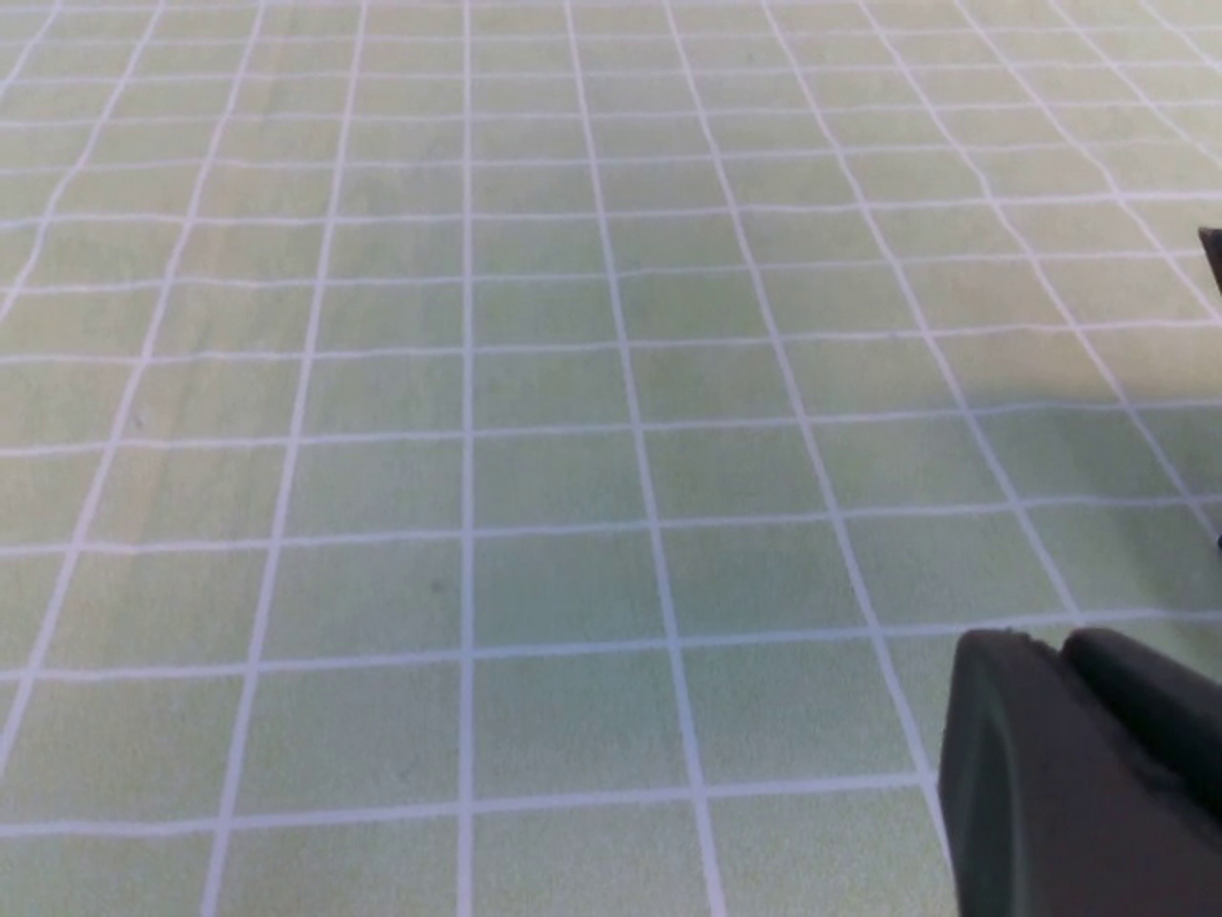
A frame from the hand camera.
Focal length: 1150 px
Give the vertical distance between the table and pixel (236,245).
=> 0.0 cm.
